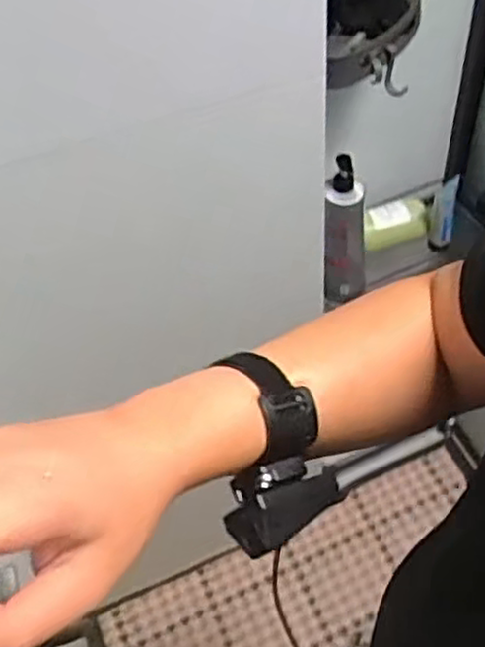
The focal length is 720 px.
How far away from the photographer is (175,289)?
44.58 inches

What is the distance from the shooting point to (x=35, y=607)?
0.979ft

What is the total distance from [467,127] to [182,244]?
731 mm

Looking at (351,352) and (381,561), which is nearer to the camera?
(351,352)

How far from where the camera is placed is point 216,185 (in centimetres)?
101.1

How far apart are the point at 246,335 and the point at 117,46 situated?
53.4 centimetres

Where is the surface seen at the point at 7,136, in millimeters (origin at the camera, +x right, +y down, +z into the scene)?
(-286, -229, 895)

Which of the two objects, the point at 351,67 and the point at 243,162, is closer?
the point at 351,67

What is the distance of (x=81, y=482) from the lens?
1.017 ft

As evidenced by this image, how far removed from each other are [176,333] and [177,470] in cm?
82.9

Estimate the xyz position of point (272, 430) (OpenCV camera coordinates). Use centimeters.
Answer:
(1.7, 5.8, 39.6)

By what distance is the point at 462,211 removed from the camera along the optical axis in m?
1.28

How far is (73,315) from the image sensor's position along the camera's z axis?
112.5cm

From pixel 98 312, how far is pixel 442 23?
78.9 centimetres

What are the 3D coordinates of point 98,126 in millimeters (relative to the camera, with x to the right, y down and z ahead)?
(-179, -246, 904)

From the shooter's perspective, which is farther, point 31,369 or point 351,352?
point 31,369

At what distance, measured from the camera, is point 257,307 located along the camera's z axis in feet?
3.84

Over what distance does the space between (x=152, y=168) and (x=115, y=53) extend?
19.4 centimetres

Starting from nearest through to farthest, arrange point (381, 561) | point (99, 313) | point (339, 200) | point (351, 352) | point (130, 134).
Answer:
point (351, 352) < point (381, 561) < point (130, 134) < point (339, 200) < point (99, 313)

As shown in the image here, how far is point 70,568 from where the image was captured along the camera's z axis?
30.6 centimetres

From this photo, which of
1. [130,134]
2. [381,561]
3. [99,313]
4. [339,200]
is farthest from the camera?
[99,313]

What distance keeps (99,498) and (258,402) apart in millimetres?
110

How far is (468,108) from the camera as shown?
1.42m
